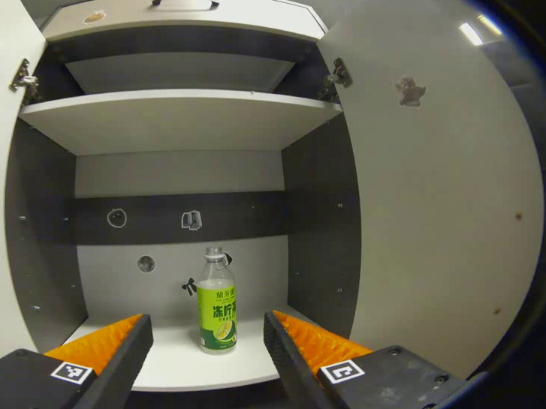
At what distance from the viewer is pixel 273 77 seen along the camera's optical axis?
19.54 inches

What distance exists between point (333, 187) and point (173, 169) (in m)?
0.338

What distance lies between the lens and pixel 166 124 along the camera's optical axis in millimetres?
350

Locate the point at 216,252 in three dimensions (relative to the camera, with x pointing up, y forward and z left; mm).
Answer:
(-85, 357, 85)

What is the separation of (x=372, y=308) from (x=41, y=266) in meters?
0.511

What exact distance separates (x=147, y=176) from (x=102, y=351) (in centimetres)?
46.5

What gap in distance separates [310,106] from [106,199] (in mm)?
457

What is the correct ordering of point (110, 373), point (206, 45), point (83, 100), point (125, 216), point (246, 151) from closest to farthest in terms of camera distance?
1. point (110, 373)
2. point (83, 100)
3. point (206, 45)
4. point (125, 216)
5. point (246, 151)

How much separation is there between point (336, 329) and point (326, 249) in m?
0.170

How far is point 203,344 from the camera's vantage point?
0.339 meters

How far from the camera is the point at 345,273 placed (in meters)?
0.374

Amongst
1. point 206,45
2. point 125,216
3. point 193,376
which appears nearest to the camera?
point 193,376

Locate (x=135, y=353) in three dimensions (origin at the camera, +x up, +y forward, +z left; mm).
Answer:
(-95, 92, 67)

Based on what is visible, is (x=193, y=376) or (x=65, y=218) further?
(x=65, y=218)

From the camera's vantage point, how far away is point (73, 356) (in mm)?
59

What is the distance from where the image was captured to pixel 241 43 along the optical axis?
13.53 inches

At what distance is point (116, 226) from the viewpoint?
430mm

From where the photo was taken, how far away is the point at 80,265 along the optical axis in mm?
388

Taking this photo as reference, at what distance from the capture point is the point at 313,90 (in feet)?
1.342

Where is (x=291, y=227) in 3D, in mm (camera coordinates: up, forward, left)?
(-59, 559, -45)

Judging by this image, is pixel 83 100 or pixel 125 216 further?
pixel 125 216

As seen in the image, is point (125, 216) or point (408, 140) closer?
point (408, 140)

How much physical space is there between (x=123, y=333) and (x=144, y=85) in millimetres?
558
